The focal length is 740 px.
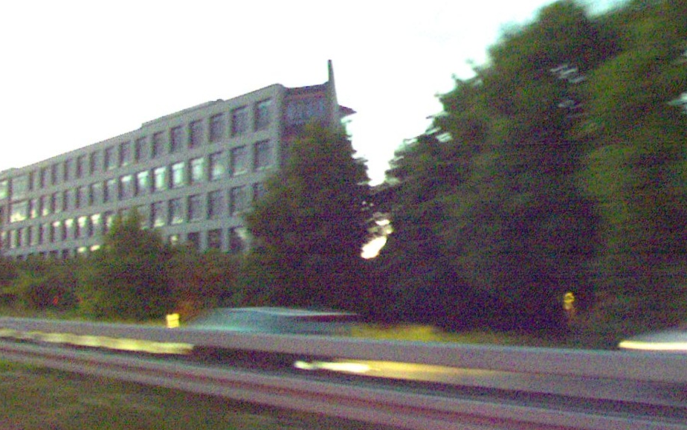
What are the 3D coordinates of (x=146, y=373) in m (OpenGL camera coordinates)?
(-2.64, -2.07, -10.14)

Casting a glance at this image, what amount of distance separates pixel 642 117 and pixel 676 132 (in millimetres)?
959

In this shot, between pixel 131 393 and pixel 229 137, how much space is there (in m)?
59.2

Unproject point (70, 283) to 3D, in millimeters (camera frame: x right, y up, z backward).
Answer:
(-21882, -5539, -62224)

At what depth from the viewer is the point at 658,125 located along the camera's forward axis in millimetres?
16837

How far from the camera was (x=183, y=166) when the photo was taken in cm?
7284

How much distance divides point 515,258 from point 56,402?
18691 mm

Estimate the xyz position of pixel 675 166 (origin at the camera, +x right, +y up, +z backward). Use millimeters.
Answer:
(7335, 1064, -15911)

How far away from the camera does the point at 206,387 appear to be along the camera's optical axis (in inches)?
346

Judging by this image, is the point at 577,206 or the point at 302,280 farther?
the point at 302,280

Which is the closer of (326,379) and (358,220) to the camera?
(326,379)

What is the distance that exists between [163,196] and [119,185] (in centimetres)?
969

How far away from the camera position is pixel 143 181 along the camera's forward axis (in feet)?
258

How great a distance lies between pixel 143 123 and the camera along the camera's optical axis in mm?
78977

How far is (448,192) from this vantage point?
27.4 meters

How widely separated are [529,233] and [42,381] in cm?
1889

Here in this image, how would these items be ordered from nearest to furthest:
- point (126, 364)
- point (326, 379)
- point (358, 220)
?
point (326, 379) < point (126, 364) < point (358, 220)

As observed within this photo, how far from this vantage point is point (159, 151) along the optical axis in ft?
253

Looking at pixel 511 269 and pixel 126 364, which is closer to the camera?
pixel 126 364

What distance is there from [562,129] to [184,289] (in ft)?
115

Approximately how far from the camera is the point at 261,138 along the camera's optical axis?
6459 centimetres

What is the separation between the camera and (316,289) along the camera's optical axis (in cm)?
4553

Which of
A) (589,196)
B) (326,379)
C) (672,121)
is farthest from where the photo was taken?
(589,196)
